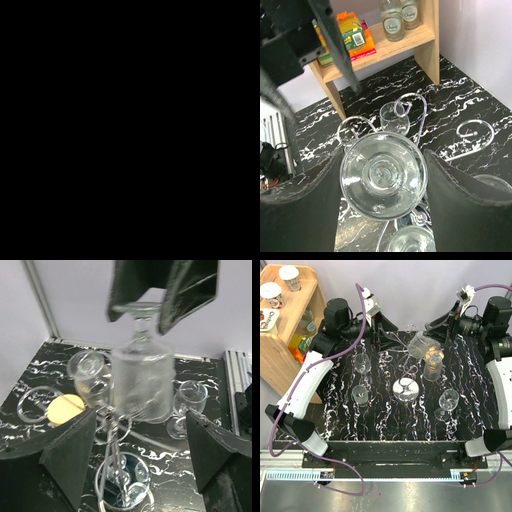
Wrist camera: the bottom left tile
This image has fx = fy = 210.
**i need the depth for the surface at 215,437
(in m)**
approximately 0.089m

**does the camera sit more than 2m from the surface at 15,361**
no

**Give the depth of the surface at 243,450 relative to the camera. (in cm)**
approximately 7.3cm

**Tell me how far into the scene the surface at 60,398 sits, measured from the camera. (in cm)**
approximately 64.9cm

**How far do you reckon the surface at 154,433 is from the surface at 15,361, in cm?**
approximately 52.9cm

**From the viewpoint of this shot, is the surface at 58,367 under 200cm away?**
yes

